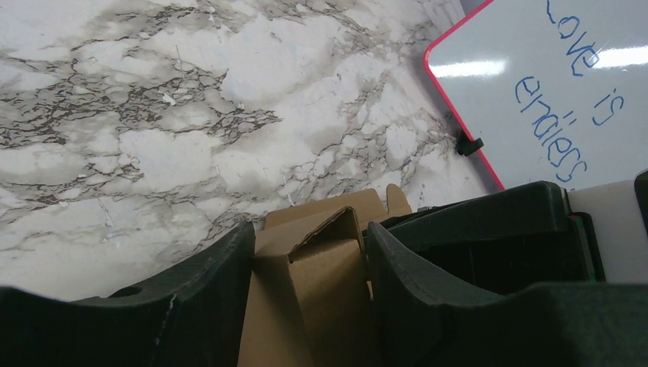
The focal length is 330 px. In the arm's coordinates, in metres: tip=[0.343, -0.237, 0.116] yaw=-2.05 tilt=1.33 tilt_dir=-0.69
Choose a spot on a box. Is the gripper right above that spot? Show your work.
Box: pixel (309, 328)
Going straight down, the gripper lands at: (217, 258)
Gap right in the picture ~ -0.008 m, ignoring height (the point only appears right of the landing spot because of the viewpoint)
Gap up in the picture ~ -0.041 m
Picture right, in the arm's axes = (cos(yaw), sin(yaw)) = (cos(-2.05), sin(-2.05)) = (-0.461, -0.887)
Picture up, in the arm's axes = (-sin(yaw), cos(yaw)) = (0.887, -0.461)
Move = gap right * picture right + gap up * picture up = -0.008 * (-0.461, -0.887) + (-0.041) * (0.887, -0.461) = (-0.033, 0.026) m
Target = tip + move = (0.343, -0.237) + (-0.033, 0.026) = (0.310, -0.211) m
Length of the move = sqrt((-0.033)**2 + 0.026**2) = 0.042 m
Lined up (within 0.02 m)? 0.042 >= 0.02, so no
